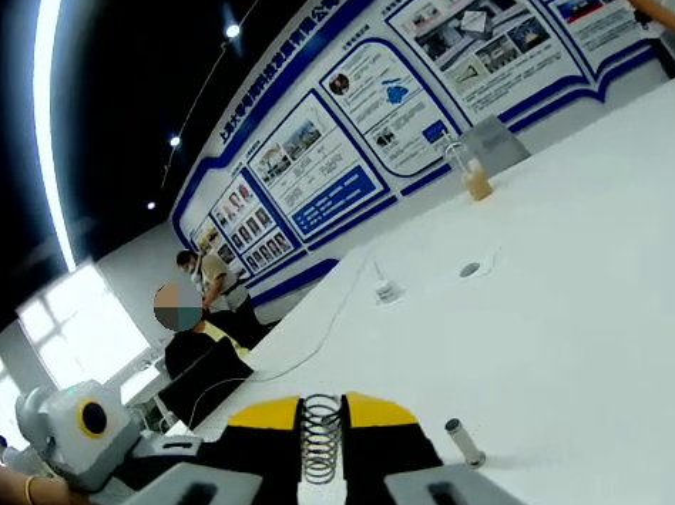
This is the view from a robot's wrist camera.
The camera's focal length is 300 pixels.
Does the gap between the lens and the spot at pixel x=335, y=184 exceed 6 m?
nope
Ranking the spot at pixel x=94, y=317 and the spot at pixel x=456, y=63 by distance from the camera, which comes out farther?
the spot at pixel x=94, y=317
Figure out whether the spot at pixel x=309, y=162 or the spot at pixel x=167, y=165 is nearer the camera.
the spot at pixel x=309, y=162
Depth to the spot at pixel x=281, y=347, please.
around 0.74 m
